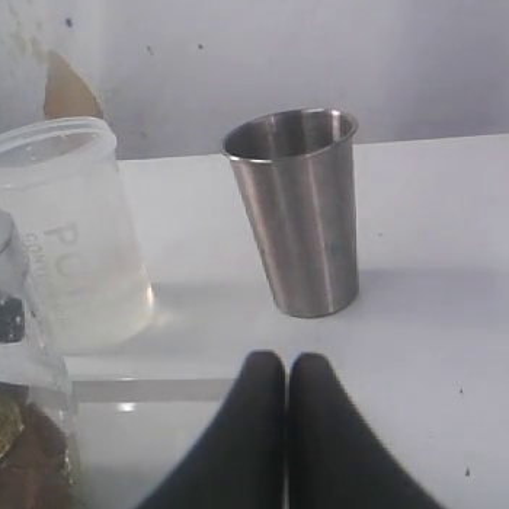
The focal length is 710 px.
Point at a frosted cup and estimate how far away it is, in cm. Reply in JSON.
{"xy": [50, 173], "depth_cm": 44.7}
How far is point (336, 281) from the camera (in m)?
0.481
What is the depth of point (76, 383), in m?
0.461
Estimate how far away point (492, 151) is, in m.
0.699
